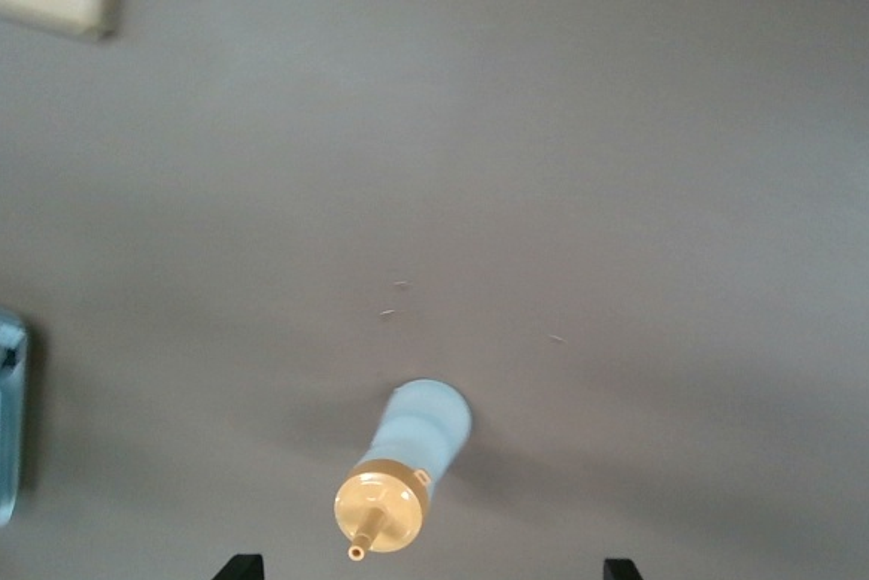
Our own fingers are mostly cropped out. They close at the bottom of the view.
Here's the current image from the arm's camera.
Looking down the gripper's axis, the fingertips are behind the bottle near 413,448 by 8.1 inches.
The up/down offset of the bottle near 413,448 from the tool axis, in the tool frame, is 0.8 inches down.
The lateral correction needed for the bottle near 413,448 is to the left.
